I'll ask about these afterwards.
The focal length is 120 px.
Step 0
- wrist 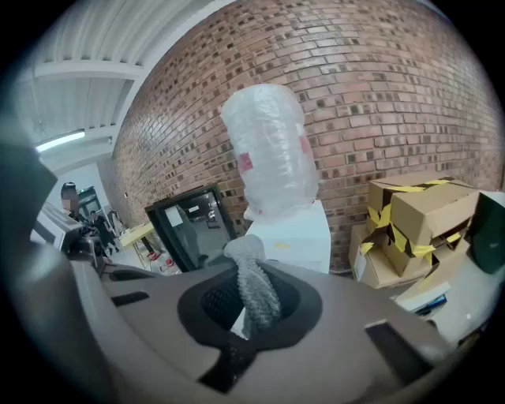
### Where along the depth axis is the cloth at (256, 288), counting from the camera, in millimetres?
I'd estimate 77mm.

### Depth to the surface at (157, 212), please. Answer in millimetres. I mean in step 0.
Close to 527mm.

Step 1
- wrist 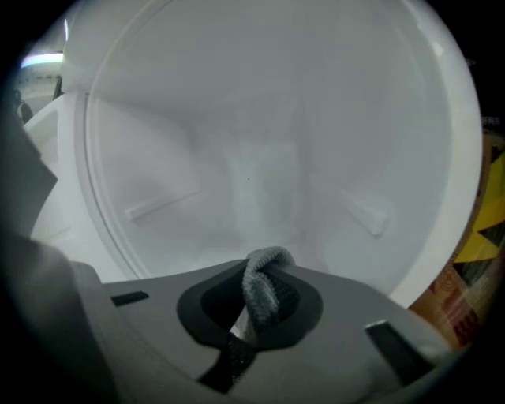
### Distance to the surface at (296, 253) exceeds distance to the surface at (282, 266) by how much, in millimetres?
About 110mm further away.

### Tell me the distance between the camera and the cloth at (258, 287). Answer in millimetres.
Estimated at 80mm.

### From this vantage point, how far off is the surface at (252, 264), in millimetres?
I'd estimate 88mm.

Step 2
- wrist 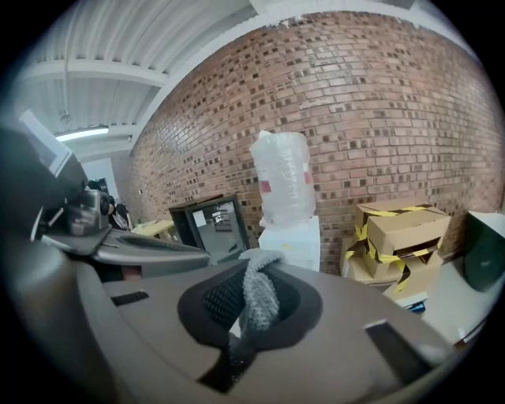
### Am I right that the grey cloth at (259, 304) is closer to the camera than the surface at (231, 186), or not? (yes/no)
Yes.

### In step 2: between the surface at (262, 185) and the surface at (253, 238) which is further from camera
The surface at (253, 238) lies farther out.

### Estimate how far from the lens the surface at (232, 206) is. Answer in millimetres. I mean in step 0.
853mm, roughly.

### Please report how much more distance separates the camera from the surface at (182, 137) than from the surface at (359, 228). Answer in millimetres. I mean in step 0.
My estimate is 341mm.

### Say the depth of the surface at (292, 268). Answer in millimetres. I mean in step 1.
It's roughly 80mm from the lens.

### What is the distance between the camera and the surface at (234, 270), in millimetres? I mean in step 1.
I'd estimate 80mm.

